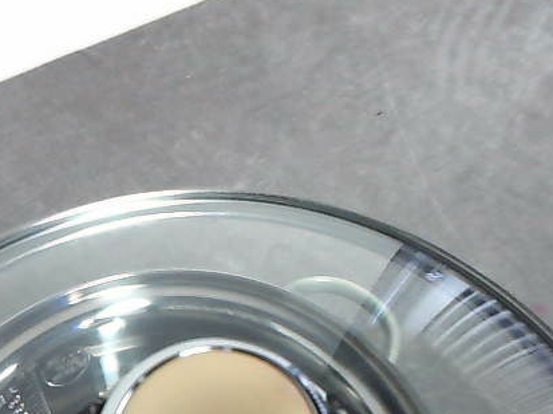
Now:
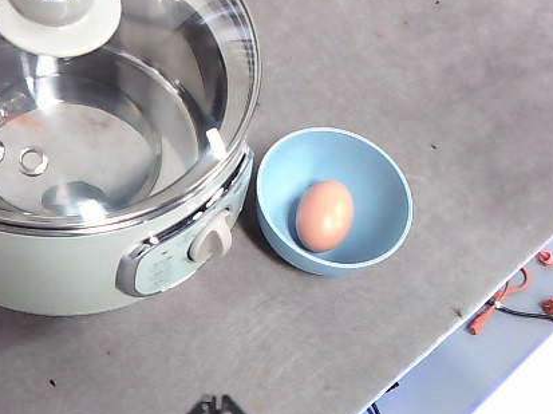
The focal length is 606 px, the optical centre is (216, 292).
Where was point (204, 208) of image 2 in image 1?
out of view
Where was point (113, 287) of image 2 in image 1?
out of view
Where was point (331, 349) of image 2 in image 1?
out of view
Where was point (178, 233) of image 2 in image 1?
out of view
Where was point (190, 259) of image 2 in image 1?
out of view
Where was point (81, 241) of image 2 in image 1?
out of view
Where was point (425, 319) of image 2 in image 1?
out of view
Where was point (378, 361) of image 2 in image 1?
out of view
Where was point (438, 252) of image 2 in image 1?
out of view
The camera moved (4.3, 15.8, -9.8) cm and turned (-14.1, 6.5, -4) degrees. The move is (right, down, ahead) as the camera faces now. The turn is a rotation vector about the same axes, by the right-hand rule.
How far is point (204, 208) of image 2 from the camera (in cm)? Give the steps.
Match in image 1: out of view, so can't triangulate
Depth ≈ 36.1 cm
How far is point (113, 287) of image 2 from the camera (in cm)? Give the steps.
Match in image 1: out of view, so can't triangulate
Depth ≈ 38.3 cm
